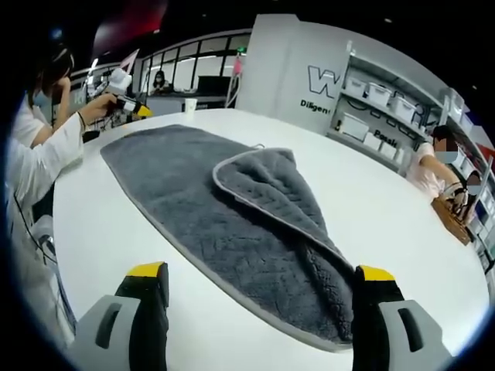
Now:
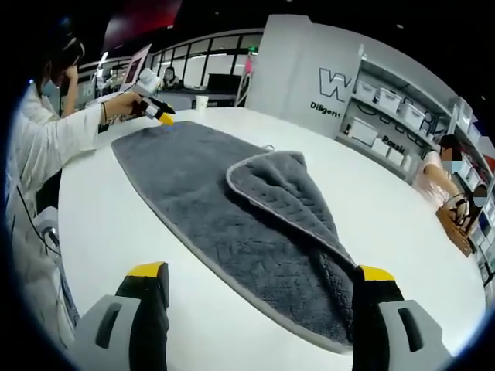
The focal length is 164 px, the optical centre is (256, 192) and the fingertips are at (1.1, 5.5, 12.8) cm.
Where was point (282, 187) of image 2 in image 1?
[269, 183]
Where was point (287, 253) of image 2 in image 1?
[272, 248]
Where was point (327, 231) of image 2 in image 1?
[314, 226]
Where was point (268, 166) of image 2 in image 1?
[255, 163]
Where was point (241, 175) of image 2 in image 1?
[227, 173]
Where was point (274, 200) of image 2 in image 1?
[260, 196]
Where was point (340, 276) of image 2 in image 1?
[329, 271]
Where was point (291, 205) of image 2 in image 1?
[277, 201]
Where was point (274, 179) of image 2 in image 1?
[261, 176]
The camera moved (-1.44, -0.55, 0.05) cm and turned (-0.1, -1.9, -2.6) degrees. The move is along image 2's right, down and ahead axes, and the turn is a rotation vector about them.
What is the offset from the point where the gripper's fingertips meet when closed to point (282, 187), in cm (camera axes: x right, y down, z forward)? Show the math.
Match in image 1: (269, 183)
Lens distortion: small
With the camera's turn undone = (269, 183) rotated by (0.1, 1.9, 2.6) degrees = (275, 183)
Parallax in x = 275 − 282 = -7 px, too small to triangulate
Depth by eye ≈ 27.4 cm
Right of the camera = (x − centre x) × depth ÷ focal length = (282 − 256) × 27.4 ÷ 164 = 4.3 cm
Down from the camera = (y − centre y) × depth ÷ focal length = (187 − 192) × 27.4 ÷ 164 = -0.8 cm
Offset = (right, down, depth) − fingertips = (4.3, -0.8, 27.4) − (1.1, 5.5, 12.8) = (3.2, -6.3, 14.6) cm
Between the fingers? no
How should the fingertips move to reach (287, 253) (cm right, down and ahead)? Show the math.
Match in image 1: (272, 248)
Lens distortion: too large to triangulate
Depth by eye ≈ 18.3 cm
Right of the camera ≈ 3.6 cm
Down from the camera ≈ 7.3 cm
Offset = (right, down, depth) − fingertips = (3.6, 7.3, 18.3) − (1.1, 5.5, 12.8) = (2.5, 1.8, 5.5) cm
Between the fingers? no
